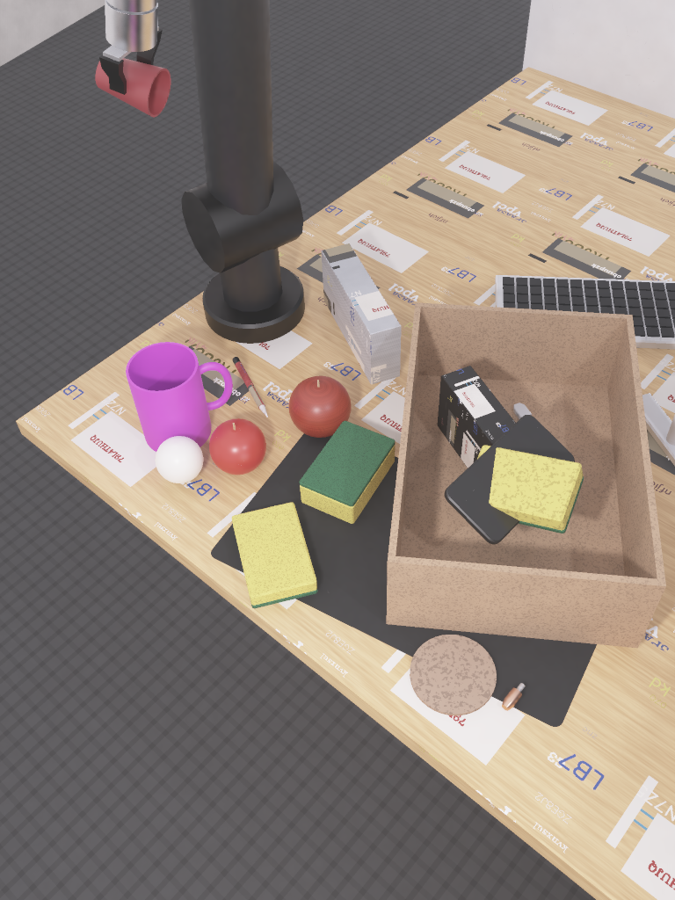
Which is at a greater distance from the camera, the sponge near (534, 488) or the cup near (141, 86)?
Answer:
the cup
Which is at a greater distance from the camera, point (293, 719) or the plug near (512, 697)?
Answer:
point (293, 719)
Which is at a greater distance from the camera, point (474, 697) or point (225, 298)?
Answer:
point (225, 298)
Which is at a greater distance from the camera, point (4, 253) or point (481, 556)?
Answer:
point (4, 253)
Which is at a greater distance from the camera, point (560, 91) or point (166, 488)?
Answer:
point (560, 91)
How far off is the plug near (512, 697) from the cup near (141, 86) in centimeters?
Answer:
93.7 centimeters
